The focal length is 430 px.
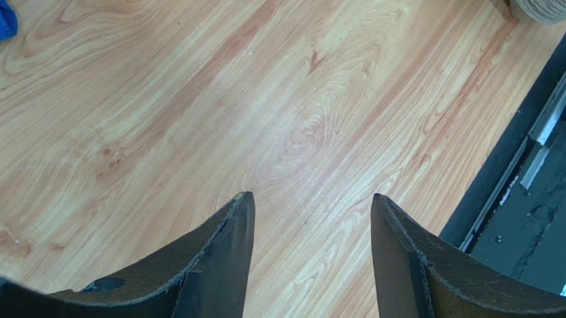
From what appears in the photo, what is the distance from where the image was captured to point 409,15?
1.426 feet

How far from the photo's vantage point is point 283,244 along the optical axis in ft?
1.235

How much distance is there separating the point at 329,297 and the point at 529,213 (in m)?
0.242

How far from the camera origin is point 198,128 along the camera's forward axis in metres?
0.368

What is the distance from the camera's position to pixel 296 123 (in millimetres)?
391

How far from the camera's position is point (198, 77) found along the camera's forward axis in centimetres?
37.3

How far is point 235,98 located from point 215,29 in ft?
0.209

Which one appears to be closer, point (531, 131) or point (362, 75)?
point (362, 75)

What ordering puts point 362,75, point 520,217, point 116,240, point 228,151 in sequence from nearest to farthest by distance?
point 116,240 < point 228,151 < point 362,75 < point 520,217

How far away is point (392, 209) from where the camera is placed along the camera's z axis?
0.415 ft

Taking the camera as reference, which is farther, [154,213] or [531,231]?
[531,231]

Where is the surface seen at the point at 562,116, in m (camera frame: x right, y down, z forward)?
(0.324, -0.049, 0.472)

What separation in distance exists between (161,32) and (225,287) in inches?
12.27

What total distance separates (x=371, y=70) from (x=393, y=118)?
0.052 metres

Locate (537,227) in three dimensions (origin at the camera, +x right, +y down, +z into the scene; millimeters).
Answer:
(276, 75, 444)

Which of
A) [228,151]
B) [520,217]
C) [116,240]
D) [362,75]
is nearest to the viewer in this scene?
[116,240]

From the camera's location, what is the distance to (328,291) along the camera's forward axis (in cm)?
38.2

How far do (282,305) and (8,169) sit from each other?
23.7 cm

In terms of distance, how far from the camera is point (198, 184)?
14.31 inches

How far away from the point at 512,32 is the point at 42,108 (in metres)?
0.475

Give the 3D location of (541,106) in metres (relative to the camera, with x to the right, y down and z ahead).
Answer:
(0.301, -0.061, 0.475)

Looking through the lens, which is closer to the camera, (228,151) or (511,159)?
(228,151)

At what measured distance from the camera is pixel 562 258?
445mm
